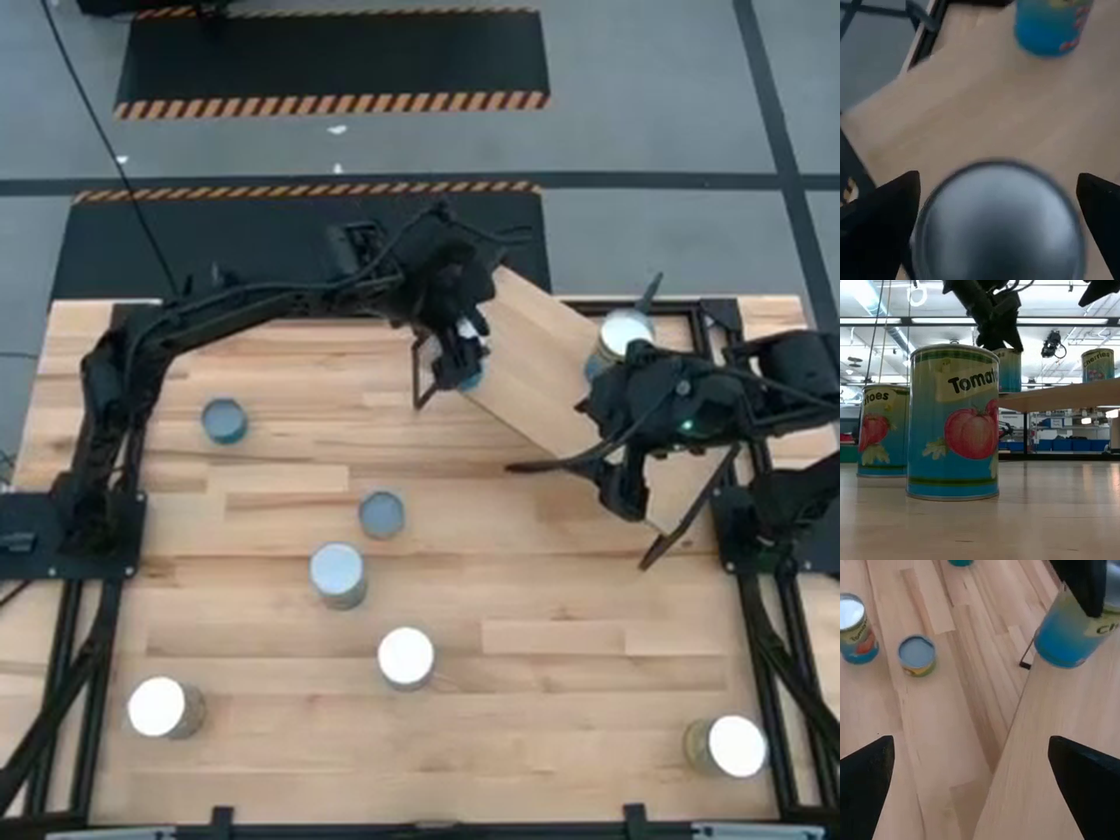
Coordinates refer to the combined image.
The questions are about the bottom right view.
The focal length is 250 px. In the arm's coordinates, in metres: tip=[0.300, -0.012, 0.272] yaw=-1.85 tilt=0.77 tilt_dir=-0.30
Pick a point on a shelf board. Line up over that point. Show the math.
Shelf board: pixel (1094, 731)
Spot straight below the gripper: (955, 793)
Gap right in the image ≈ 0.139 m
Gap up in the image ≈ 0.051 m
Image right, in the arm's axes = (cos(yaw), sin(yaw)) = (cos(-1.85), sin(-1.85)) = (-0.276, -0.961)
Image up, in the arm's axes = (-sin(yaw), cos(yaw)) = (0.961, -0.276)
Move = gap right × image right + gap up × image up = 0.139 × (-0.276, -0.961) + 0.051 × (0.961, -0.276) = (0.011, -0.148) m
Target = tip + move = (0.300, -0.012) + (0.011, -0.148) = (0.311, -0.160) m
Distance to move = √(0.011² + (-0.148)²) = 0.148 m
Already lined up (within 0.02 m)? 0.148 ≥ 0.02, so no
